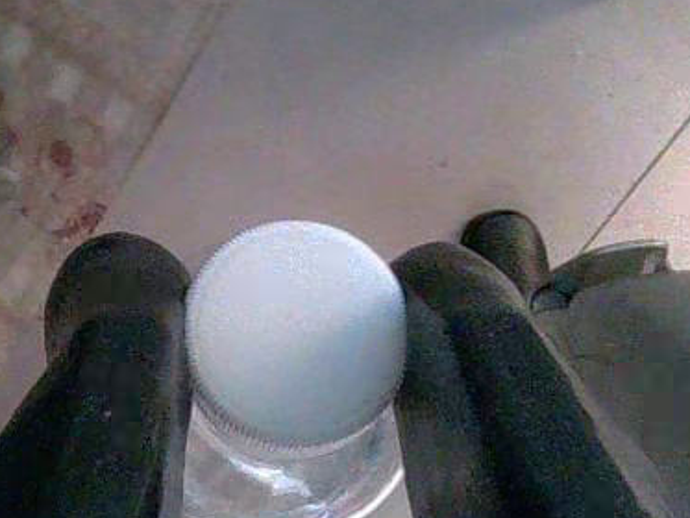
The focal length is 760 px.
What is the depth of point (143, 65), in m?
0.645
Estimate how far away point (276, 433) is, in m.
0.085
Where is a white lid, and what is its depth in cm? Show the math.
Position in the image: (296, 309)
Endpoints: (295, 222), (295, 444)
Span in the image = 444 - 222 = 222 px
Real span ≈ 2.6 cm
Distance = focal length * real span / span in the image = 760 * 2.6 / 222 = 8.9 cm
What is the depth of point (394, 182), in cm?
62.4
